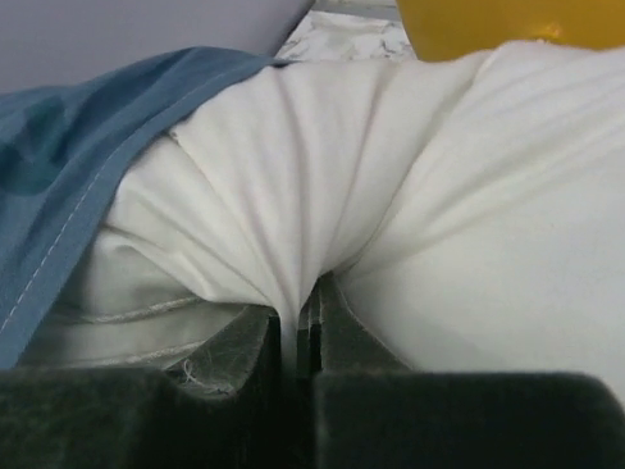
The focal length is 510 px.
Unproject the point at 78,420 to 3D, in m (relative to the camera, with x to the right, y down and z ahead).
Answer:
(-0.015, 0.012, 0.033)

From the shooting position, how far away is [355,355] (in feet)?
0.28

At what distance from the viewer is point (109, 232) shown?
13.5 cm

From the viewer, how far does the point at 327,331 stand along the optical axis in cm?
9.6

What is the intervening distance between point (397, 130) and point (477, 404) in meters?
0.12

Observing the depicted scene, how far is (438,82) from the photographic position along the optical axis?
155mm

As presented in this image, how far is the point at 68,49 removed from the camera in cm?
51.8

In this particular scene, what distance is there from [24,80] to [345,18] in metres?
0.37

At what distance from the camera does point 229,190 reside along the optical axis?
0.416 feet

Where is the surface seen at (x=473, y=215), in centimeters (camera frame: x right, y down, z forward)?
(4.1, -0.5, 12.7)

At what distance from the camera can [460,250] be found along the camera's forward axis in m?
0.12

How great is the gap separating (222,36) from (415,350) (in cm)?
59.3

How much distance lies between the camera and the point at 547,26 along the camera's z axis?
277 millimetres

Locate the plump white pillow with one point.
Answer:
(525, 240)

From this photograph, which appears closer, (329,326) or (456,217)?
(329,326)

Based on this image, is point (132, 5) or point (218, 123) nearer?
point (218, 123)

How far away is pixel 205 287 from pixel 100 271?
33mm

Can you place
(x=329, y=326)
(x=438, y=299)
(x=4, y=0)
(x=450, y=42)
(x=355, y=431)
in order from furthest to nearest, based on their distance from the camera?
(x=4, y=0)
(x=450, y=42)
(x=438, y=299)
(x=329, y=326)
(x=355, y=431)
